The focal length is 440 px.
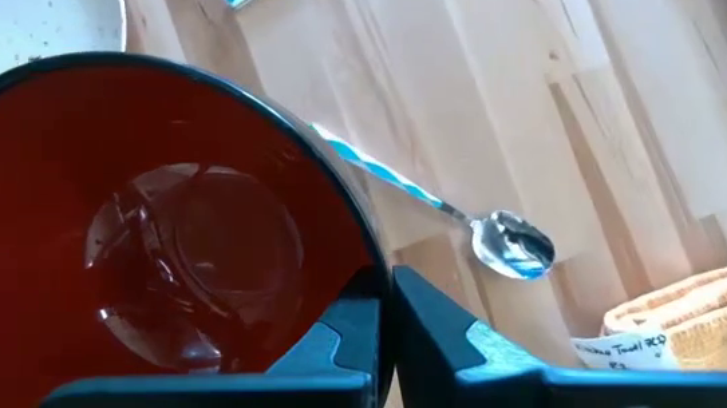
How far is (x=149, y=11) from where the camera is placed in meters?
0.299

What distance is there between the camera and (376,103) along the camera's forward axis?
295mm

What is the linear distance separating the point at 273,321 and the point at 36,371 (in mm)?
67

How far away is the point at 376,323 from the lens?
0.244 ft

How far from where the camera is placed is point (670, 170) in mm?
291

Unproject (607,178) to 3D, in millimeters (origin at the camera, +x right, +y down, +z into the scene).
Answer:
(160, -17, 292)

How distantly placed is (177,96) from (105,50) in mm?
247

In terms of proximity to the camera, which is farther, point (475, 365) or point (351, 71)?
point (351, 71)

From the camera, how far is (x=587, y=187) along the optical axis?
29.2cm

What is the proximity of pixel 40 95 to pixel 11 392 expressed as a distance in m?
0.079

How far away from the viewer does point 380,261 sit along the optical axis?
0.095 metres

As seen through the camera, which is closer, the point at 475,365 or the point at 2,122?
the point at 475,365

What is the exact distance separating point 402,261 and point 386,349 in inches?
7.97

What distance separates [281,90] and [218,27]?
63 millimetres

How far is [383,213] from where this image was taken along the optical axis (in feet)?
0.962

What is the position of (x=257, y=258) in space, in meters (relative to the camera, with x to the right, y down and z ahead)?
(-0.034, 0.018, 0.141)

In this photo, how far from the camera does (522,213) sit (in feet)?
0.959

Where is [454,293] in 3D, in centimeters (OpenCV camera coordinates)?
(6.0, 6.0, 29.2)

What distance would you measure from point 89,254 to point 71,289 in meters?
0.011

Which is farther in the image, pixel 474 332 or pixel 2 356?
pixel 2 356

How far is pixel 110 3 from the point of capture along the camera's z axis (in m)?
0.299

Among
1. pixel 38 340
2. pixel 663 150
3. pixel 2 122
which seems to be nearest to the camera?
pixel 2 122

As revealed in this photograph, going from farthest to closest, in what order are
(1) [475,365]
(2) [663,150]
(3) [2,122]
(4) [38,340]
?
(2) [663,150] → (4) [38,340] → (3) [2,122] → (1) [475,365]
